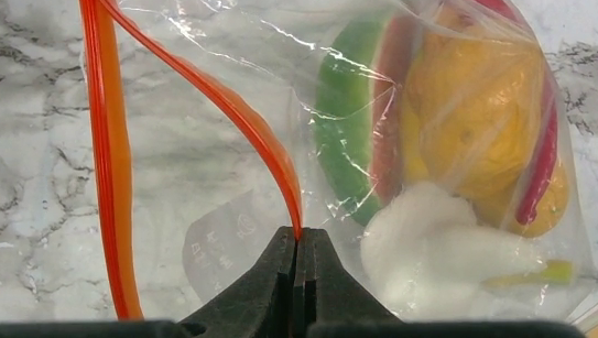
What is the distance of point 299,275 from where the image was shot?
0.340ft

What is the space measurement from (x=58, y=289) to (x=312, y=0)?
10.40 inches

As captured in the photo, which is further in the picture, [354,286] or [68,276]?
[68,276]

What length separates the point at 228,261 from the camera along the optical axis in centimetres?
33.2

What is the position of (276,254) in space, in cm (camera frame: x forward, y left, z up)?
(11.6, 0.5, -2.1)

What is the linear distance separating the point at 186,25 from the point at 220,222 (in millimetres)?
135

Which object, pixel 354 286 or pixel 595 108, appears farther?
pixel 595 108

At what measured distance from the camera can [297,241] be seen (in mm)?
129

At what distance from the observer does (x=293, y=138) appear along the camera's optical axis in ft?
1.107

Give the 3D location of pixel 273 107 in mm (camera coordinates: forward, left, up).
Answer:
(338, 17, 43)

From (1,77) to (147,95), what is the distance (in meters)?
0.098

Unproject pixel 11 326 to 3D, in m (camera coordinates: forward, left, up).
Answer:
(0.035, 0.020, -0.011)

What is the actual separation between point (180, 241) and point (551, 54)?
0.286 metres

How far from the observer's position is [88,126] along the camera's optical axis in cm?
33.0

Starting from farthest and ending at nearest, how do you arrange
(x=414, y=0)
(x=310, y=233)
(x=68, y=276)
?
(x=68, y=276), (x=414, y=0), (x=310, y=233)

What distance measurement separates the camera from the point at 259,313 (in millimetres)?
81

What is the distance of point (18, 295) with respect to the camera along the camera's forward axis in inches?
13.26

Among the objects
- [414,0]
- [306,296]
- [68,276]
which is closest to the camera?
[306,296]

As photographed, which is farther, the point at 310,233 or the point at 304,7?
the point at 304,7

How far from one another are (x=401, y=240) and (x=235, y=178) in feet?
0.390

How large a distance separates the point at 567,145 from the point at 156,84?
0.928 feet

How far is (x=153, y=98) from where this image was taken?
0.327m

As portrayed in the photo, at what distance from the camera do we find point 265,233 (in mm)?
330
